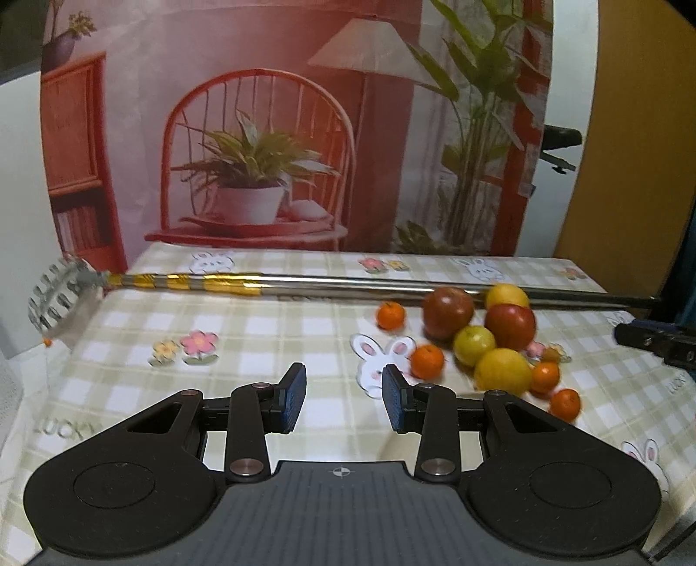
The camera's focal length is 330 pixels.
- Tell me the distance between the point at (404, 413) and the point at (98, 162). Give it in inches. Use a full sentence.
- The vector from the point at (404, 413) to the point at (98, 162) has a length of 30.0 in.
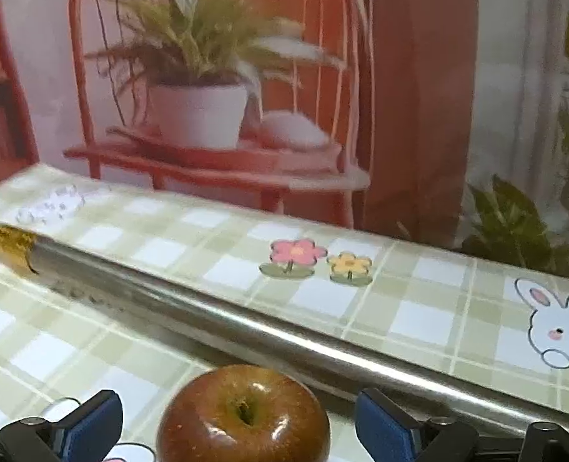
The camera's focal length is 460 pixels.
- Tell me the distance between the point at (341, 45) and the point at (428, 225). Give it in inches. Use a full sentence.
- The vector from the point at (341, 45) to the point at (428, 225) has a length of 9.2 in.
